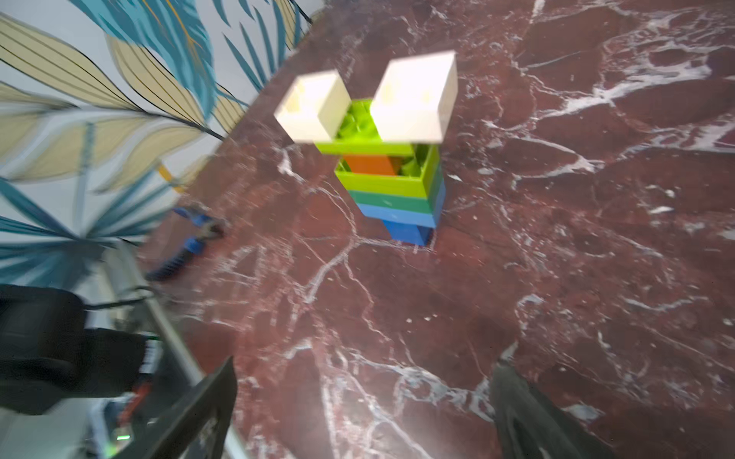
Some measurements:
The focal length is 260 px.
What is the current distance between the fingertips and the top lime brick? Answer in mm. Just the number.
110
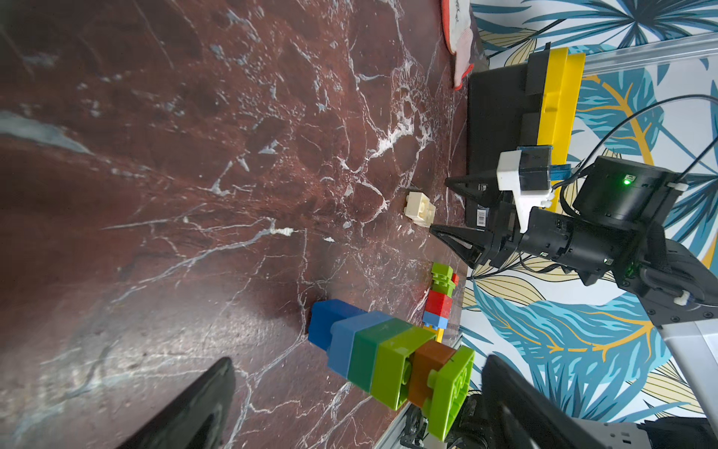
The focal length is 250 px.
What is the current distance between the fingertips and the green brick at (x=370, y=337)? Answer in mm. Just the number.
79
